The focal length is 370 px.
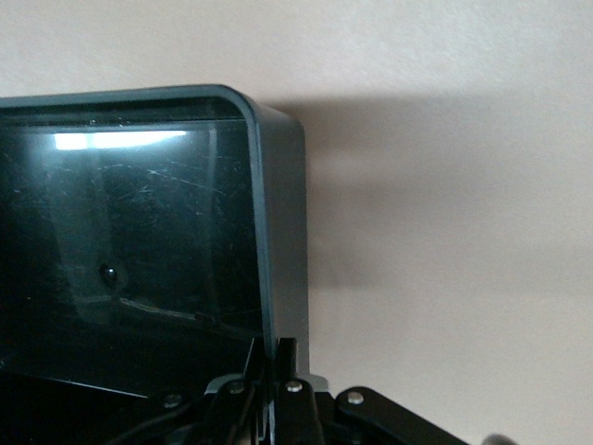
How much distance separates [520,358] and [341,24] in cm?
24.2

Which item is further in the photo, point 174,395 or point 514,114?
point 514,114

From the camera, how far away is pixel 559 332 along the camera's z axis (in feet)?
0.766

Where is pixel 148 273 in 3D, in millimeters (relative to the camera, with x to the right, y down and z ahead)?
(-110, 37, 269)

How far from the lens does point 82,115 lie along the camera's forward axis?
20.9 centimetres

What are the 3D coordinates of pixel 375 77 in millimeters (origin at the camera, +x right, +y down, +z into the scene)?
(44, -81, 204)

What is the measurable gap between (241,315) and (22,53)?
0.747 ft

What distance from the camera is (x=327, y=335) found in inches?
10.62

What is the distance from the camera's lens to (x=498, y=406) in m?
0.261

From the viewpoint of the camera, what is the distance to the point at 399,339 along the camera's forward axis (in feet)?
0.849

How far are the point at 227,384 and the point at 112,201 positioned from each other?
0.182 m

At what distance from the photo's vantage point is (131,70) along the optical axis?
230 mm

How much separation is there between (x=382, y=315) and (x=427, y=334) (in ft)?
0.110

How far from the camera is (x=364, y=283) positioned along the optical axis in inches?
9.81

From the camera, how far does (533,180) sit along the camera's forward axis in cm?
20.6

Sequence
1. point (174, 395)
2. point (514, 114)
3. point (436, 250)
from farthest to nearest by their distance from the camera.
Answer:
point (436, 250)
point (514, 114)
point (174, 395)

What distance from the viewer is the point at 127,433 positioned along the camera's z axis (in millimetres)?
95

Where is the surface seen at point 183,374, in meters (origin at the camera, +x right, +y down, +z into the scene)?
(-0.084, 0.113, 0.270)

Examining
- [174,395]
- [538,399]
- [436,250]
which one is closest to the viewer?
[174,395]

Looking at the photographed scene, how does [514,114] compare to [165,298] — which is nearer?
[514,114]

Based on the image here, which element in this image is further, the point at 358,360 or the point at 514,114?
the point at 358,360

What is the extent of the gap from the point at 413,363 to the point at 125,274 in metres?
0.224

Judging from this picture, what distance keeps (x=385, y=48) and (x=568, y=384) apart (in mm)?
250
